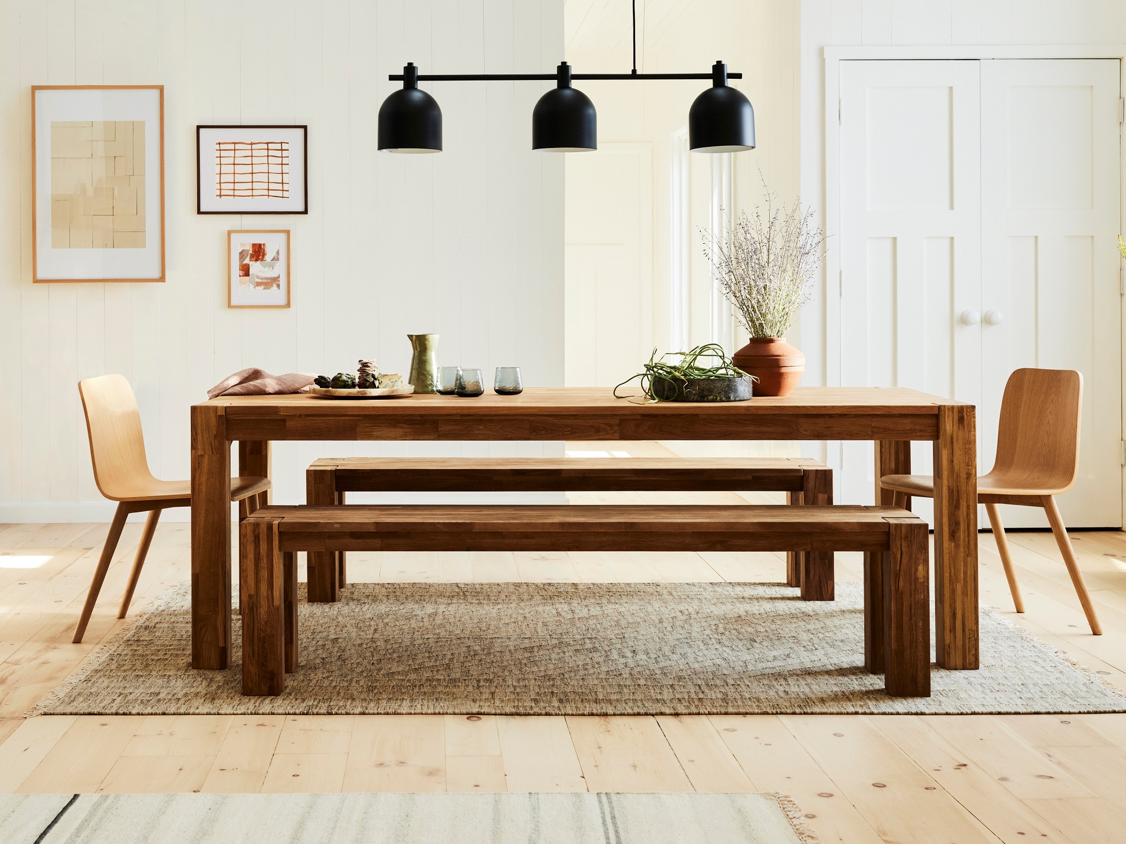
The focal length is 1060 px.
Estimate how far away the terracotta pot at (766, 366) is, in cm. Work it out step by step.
Edges: (732, 361), (805, 361)
Physical size: about 20.2 cm
Size in pixels = 805 - 732 = 73 px
Distance from the camera = focal length * physical size / size in pixels = 1060 * 20.2 / 73 = 293.3 cm
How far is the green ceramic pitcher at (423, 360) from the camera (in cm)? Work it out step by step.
Edges: (423, 333), (424, 393)
Physical size: about 17.2 cm
Size in pixels = sqrt((424 - 423)^2 + (393 - 333)^2) = 60 px
Distance from the camera = focal length * physical size / size in pixels = 1060 * 17.2 / 60 = 303.9 cm
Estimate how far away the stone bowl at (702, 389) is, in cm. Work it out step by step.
Edges: (652, 387), (752, 387)
Physical size: about 25.8 cm
Size in pixels = 752 - 652 = 100 px
Distance from the camera = focal length * physical size / size in pixels = 1060 * 25.8 / 100 = 273.5 cm
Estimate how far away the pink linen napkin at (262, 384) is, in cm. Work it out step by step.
Edges: (208, 390), (312, 383)
Physical size: about 30.1 cm
Size in pixels = sqrt((312 - 208)^2 + (390 - 383)^2) = 104 px
Distance from the camera = focal length * physical size / size in pixels = 1060 * 30.1 / 104 = 306.8 cm
